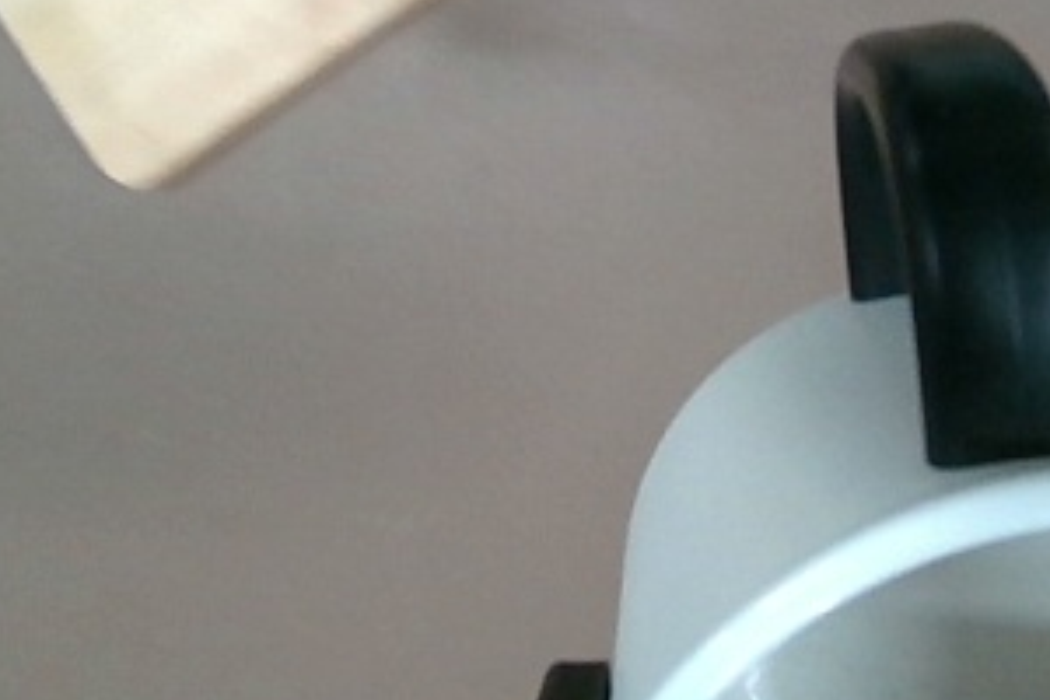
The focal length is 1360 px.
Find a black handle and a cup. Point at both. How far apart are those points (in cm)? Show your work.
Black handle: pixel (960, 194), depth: about 11.1 cm
Cup: pixel (953, 596), depth: about 18.9 cm
Offset across the image: about 5.3 cm
Depth offset = 18.9 - 11.1 = 7.8 cm
Distance = sqrt(offset across the image^2 + depth offset^2) = sqrt(5.3^2 + 7.8^2) = 9.4 cm
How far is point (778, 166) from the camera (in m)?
0.458
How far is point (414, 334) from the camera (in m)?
0.474
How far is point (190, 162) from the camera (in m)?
0.467
